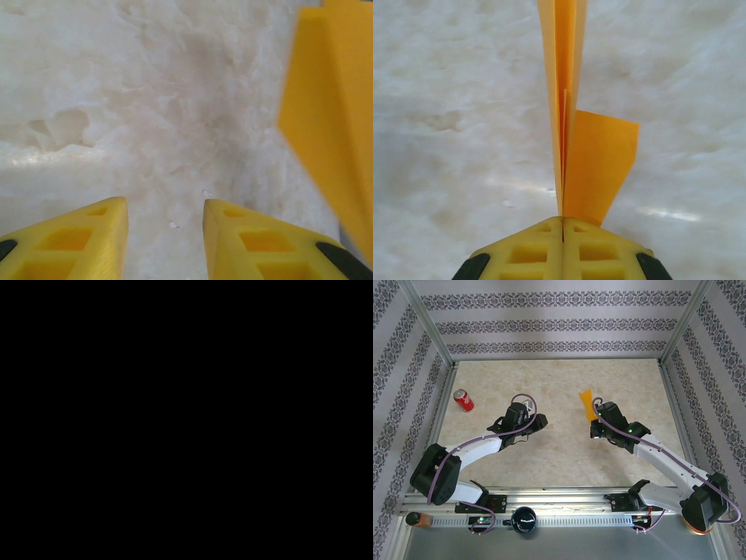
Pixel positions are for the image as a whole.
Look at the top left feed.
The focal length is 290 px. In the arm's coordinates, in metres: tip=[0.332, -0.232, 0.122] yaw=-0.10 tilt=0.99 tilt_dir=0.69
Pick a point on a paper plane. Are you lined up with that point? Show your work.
Paper plane: at (342, 120)
Spot straight below the gripper: (31, 188)
Gap right in the image ≈ 0.170 m
Gap up in the image ≈ 0.046 m
Image right, in the arm's axes = (cos(yaw), sin(yaw)) = (cos(-0.10), sin(-0.10)) = (0.995, -0.100)
Image up, in the arm's axes = (-sin(yaw), cos(yaw)) = (0.100, 0.995)
Move = gap right × image right + gap up × image up = 0.170 × (0.995, -0.100) + 0.046 × (0.100, 0.995) = (0.174, 0.029) m
Goal = tip + move = (0.332, -0.232) + (0.174, 0.029) = (0.506, -0.203) m
Length of the move = √(0.174² + 0.029²) = 0.176 m
Lined up (within 0.02 m)? 0.176 ≥ 0.02, so no
